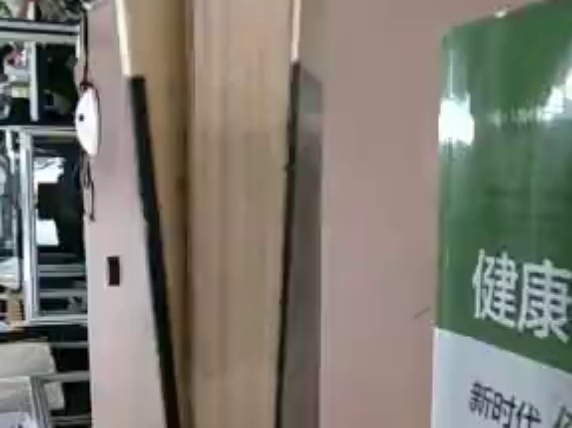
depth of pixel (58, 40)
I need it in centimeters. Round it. The estimated depth of pixel (58, 40) from the camera is 195 centimeters.
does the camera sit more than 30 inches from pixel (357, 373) no
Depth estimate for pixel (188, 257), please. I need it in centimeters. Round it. The depth of pixel (188, 257) is 9 centimeters.
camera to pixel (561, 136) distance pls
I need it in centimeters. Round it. Pixel (561, 136) is at a depth of 23 centimeters.
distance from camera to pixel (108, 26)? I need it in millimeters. The camera sees pixel (108, 26) at a depth of 1437 millimeters.
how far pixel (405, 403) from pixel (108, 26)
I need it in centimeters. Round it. The segment joining pixel (405, 403) and pixel (108, 26) has a length of 118 centimeters.
